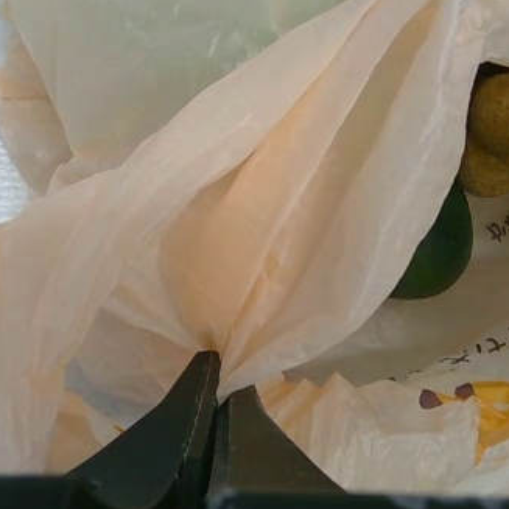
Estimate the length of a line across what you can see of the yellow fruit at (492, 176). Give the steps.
Physical size ~ 1.6 cm
Endpoints: (486, 197), (498, 157)
Size in the image = sqrt((498 - 486)**2 + (197 - 157)**2) = 42 px
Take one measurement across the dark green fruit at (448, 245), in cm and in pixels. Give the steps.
Physical size ~ 4.1 cm
Endpoints: (419, 297), (470, 208)
Size in the image = sqrt((470 - 419)**2 + (297 - 208)**2) = 103 px
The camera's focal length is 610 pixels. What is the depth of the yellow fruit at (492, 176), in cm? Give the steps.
Distance = focal length * physical size / size in the image = 610 * 1.6 / 42 = 23.2 cm
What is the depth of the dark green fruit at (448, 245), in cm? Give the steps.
Distance = focal length * physical size / size in the image = 610 * 4.1 / 103 = 24.3 cm
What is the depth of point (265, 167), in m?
0.15
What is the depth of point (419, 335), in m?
0.28
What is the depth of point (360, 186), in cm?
14.3
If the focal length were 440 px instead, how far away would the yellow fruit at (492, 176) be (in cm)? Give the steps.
Distance = focal length * physical size / size in the image = 440 * 1.6 / 42 = 16.8 cm
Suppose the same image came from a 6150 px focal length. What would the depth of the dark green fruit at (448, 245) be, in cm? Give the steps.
Distance = focal length * physical size / size in the image = 6150 * 4.1 / 103 = 244.8 cm
